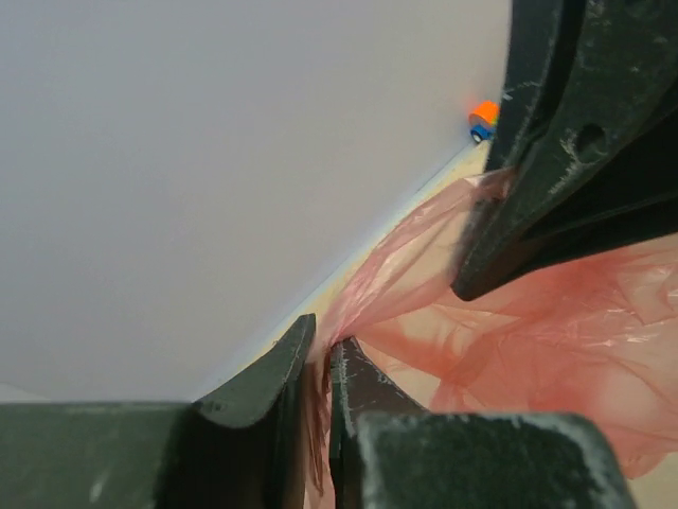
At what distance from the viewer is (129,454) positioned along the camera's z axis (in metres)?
0.03

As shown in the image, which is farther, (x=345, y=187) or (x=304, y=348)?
(x=345, y=187)

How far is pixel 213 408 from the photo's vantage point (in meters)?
0.07

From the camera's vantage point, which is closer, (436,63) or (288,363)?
(288,363)

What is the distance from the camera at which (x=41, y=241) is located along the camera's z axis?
0.51m

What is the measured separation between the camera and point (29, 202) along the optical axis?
0.48 m

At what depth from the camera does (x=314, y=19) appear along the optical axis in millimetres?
531

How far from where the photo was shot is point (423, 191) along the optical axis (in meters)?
0.74

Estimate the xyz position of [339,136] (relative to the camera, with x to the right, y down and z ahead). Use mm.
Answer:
(-10, -185, 630)

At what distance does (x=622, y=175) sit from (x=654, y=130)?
1.3 centimetres

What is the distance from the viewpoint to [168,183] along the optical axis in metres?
0.55

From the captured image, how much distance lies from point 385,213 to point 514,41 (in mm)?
638

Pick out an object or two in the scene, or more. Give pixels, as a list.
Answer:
- bag [551, 318]

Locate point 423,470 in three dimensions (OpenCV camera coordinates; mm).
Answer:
(6, 16, 31)

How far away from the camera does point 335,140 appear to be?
63.1 centimetres

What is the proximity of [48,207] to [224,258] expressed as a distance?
0.23 m

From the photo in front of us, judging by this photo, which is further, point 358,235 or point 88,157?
point 358,235

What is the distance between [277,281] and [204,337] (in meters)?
0.15
